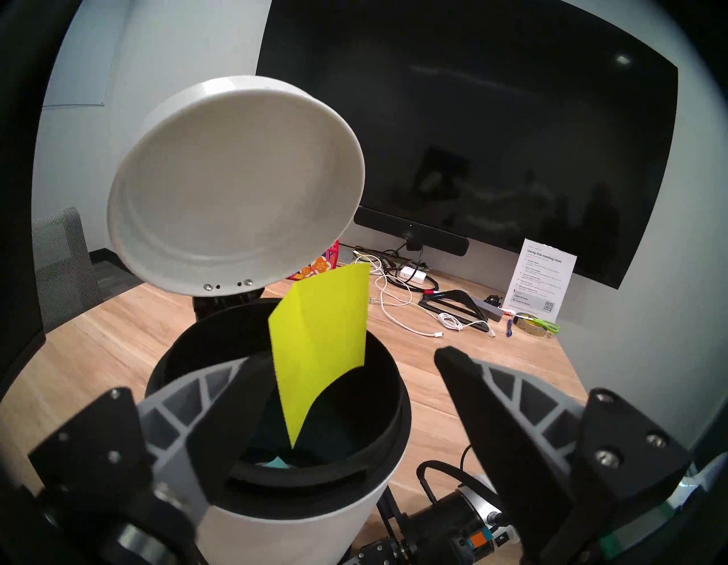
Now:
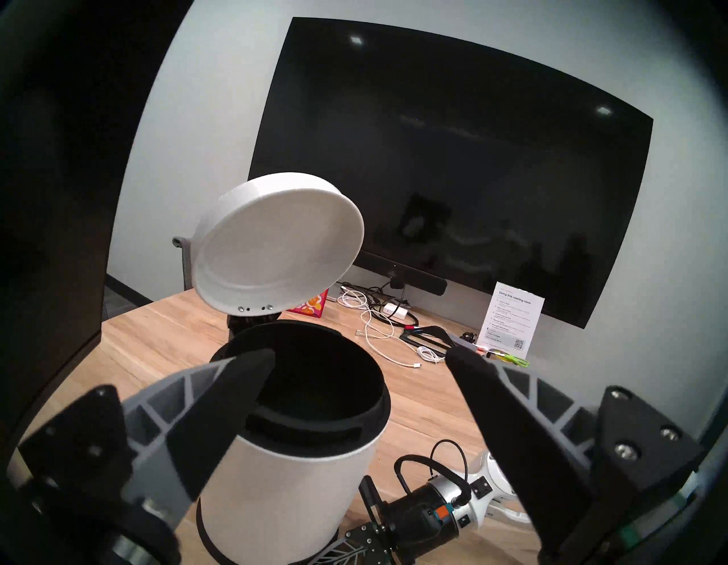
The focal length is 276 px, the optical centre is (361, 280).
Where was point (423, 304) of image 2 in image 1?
[442, 266]
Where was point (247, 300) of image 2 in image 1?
[215, 275]
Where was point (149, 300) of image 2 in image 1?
hidden
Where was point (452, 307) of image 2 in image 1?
[474, 268]
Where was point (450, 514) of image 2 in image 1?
[487, 541]
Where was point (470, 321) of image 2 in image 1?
[493, 283]
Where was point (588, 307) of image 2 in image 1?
[620, 267]
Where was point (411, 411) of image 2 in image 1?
[433, 387]
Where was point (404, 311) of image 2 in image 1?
[422, 275]
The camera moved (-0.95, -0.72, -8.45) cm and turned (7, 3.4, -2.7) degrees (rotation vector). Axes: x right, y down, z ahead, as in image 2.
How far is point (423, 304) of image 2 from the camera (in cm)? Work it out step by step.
In image 1: (442, 266)
Lens distortion: small
Without the rotation = (442, 266) rotated by (-7, -3.4, 2.7) degrees = (424, 303)
Parallax in x = 424 - 423 = 1 px, too small to triangulate
Depth ~ 134.0 cm
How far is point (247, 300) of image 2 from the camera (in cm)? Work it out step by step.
In image 1: (215, 275)
Lens distortion: small
Without the rotation = (215, 275) rotated by (-7, -3.4, 2.7) degrees = (192, 302)
Parallax in x = 192 - 247 = -55 px
Pixels from centre = 192 - 361 = -169 px
Depth = (focal length * move right - pixels from centre * move ahead) / parallax = (276 * (-0.95) - (-169) * (-8.45)) / (-55) = (-262.2 - 1428.05) / (-55) = -1690.25 / (-55) = 30.7 cm
